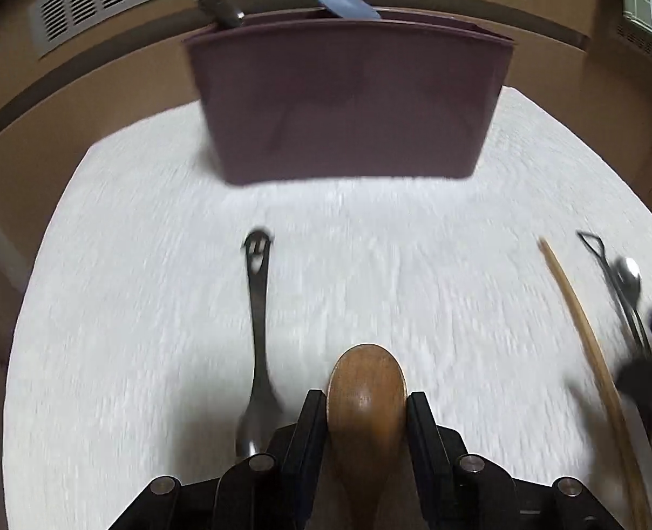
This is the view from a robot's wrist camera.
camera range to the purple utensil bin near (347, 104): 17.1cm
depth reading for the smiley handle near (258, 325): 14.6cm
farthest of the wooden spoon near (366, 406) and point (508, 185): Point (508, 185)
